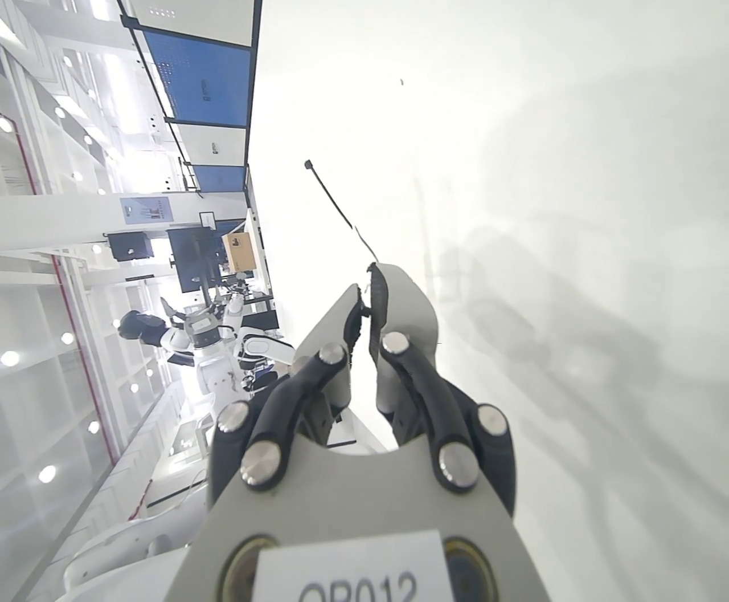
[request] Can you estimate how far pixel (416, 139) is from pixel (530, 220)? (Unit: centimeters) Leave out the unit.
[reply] 8.1
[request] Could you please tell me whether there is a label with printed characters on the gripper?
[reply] Yes, there is a white label with dark printed characters on the gripper.
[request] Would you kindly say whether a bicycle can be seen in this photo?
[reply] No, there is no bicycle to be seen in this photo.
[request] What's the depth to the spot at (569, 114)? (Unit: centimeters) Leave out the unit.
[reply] 8.3
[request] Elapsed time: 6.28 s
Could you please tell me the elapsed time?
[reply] 6.28 s
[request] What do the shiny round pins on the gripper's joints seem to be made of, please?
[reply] Silvery metal
